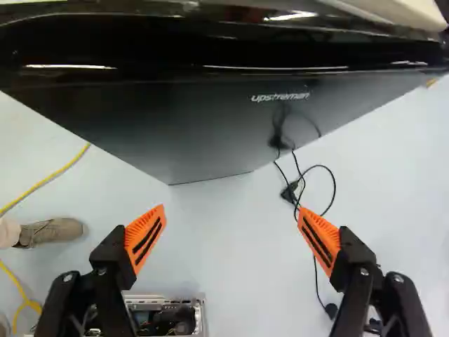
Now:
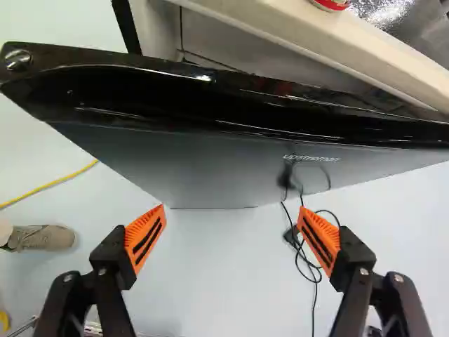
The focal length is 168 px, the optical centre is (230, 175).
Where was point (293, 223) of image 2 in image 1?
[289, 182]
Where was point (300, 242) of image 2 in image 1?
[297, 198]
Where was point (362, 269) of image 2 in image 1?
on the gripper
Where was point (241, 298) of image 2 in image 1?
[249, 254]
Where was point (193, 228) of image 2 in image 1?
[194, 200]
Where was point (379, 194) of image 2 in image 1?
[371, 141]
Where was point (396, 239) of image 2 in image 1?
[389, 183]
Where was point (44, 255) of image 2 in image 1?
[58, 247]
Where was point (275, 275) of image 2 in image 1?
[277, 231]
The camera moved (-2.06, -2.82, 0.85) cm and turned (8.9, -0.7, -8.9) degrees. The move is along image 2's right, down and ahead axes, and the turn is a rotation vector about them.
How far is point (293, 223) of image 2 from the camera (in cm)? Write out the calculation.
In image 1: (289, 182)
Lens distortion: small
Corrected for the turn = (289, 182) rotated by (-8.9, 0.7, 8.9) degrees = (289, 218)
Parallax in y = 218 - 223 = -5 px, too small to triangulate
Depth by eye ≈ 96.5 cm
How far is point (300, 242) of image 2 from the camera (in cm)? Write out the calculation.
In image 1: (297, 198)
Lens distortion: small
Corrected for the turn = (297, 198) rotated by (-8.9, 0.7, 8.9) degrees = (295, 236)
Parallax in y = 236 - 242 = -6 px, too small to triangulate
Depth by eye ≈ 94.2 cm
